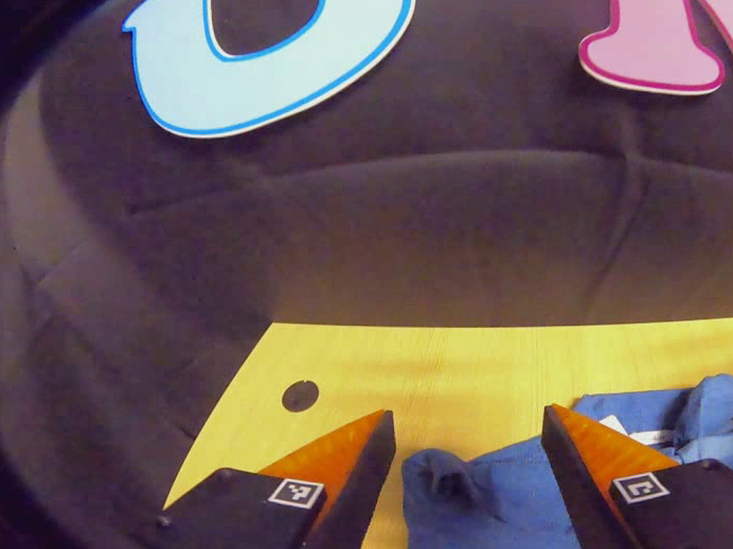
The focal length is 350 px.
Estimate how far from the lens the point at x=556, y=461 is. 9.4 cm
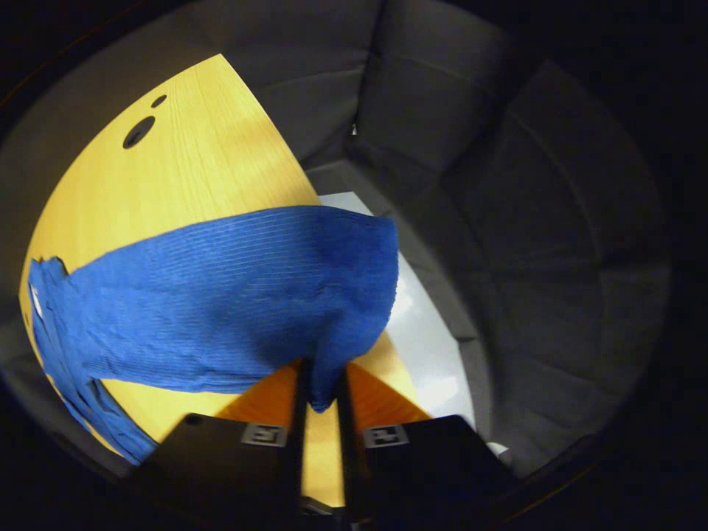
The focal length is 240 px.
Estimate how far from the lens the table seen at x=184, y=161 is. 13.2 cm
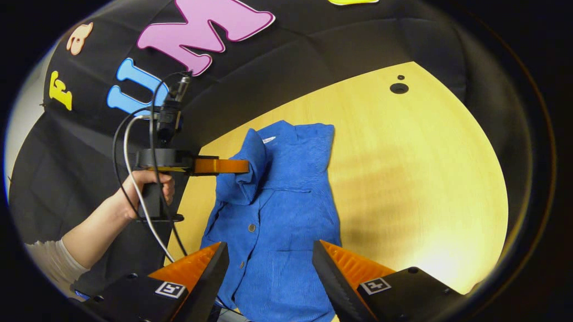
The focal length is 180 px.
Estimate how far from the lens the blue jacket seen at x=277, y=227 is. 35.5 cm
